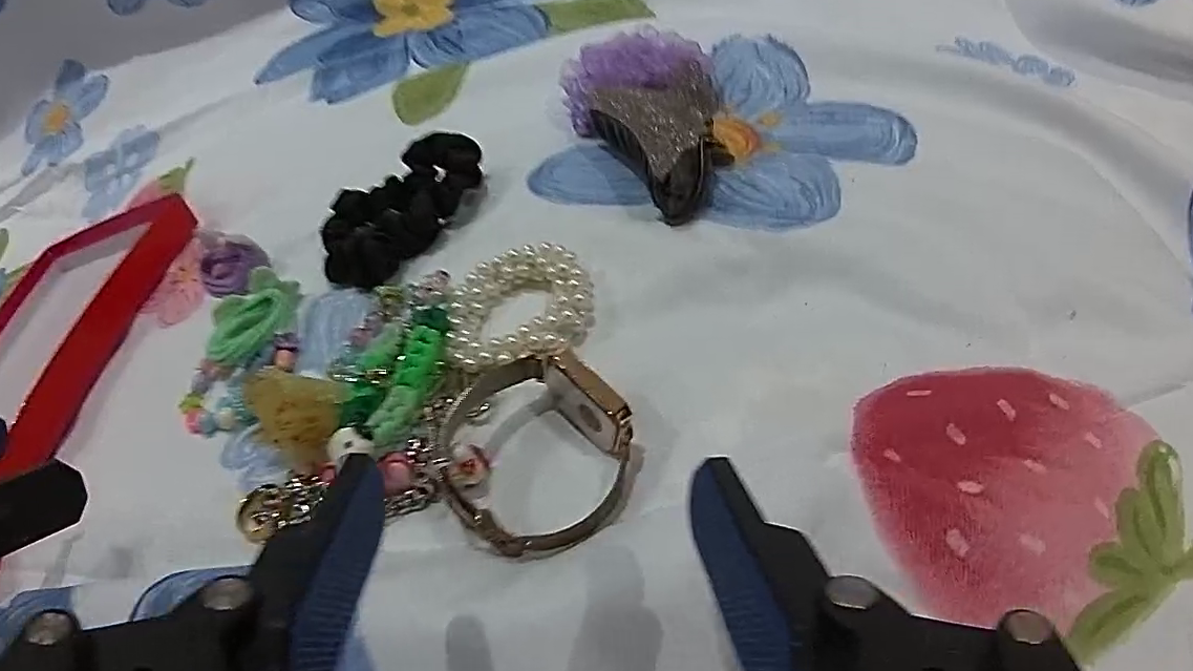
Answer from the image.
(1) Okay, and how long is the black scrunchie seen at <376, 230>?
Solution: 9.4 cm
(2) Give me the range from the camera to the black scrunchie seen at <376, 230>.
Solution: 29.1 cm
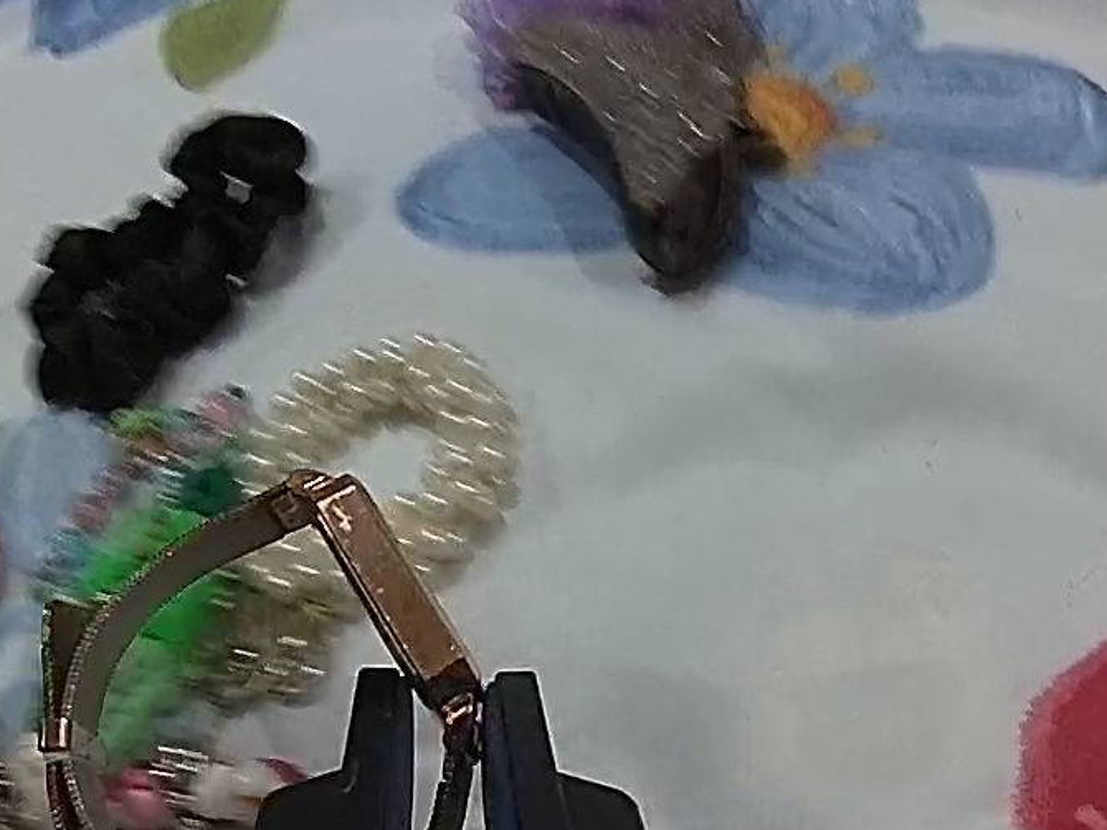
(3) Give me the range from the camera to the black scrunchie seen at <133, 290>.
Solution: 24.3 cm
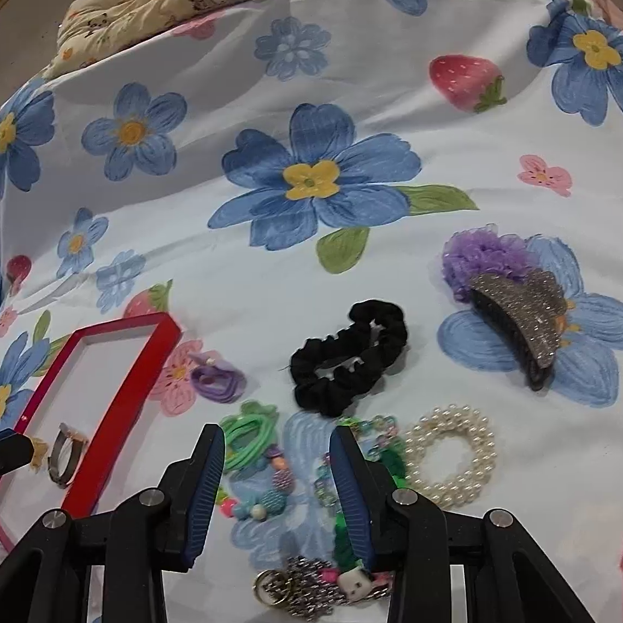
(4) Give me the range from the camera to the black scrunchie seen at <328, 397>.
Solution: 21.1 cm
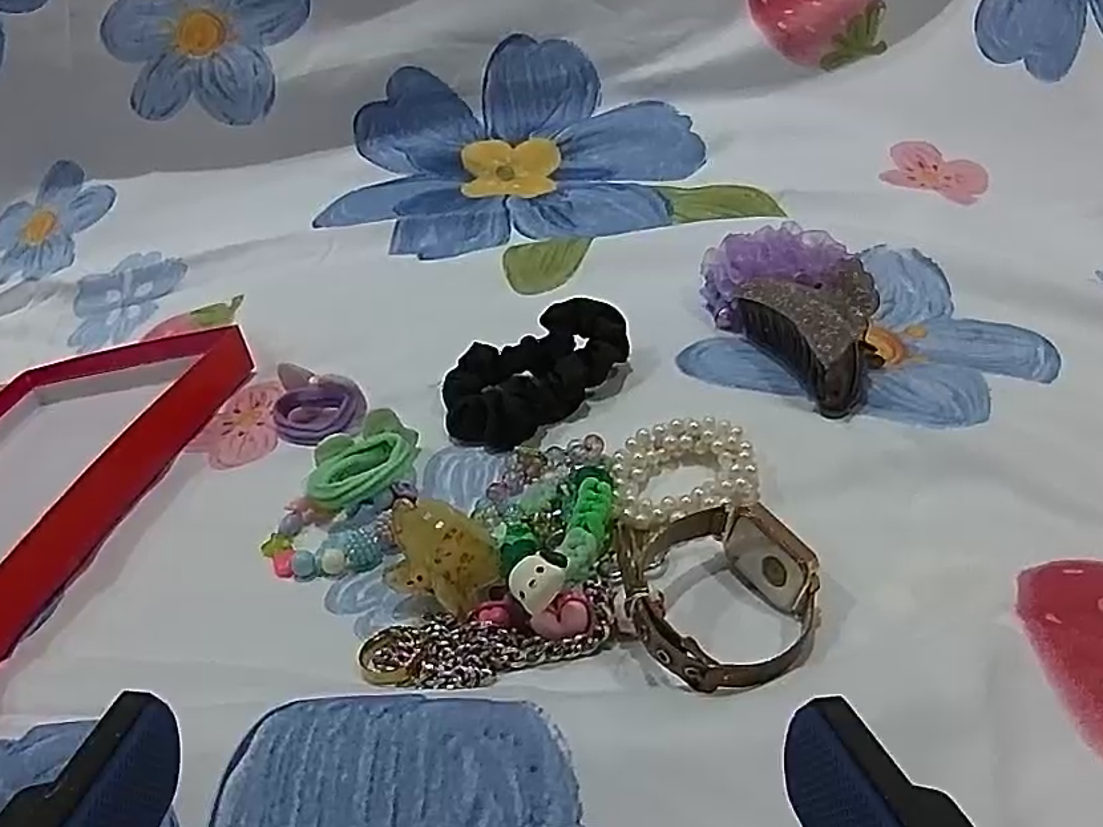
(5) Give me the range from the camera to the black scrunchie seen at <499, 398>.
Solution: 34.1 cm
